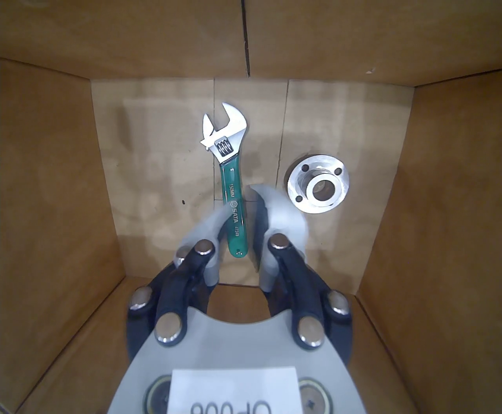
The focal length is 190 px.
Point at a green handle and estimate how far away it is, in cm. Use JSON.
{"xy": [230, 177], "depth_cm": 17.9}
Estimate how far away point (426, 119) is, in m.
0.14
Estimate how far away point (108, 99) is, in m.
0.17
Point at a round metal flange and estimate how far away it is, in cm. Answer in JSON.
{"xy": [318, 183], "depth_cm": 17.8}
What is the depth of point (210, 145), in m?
0.17
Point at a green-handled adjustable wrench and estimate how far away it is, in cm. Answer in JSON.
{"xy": [224, 142], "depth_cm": 17.1}
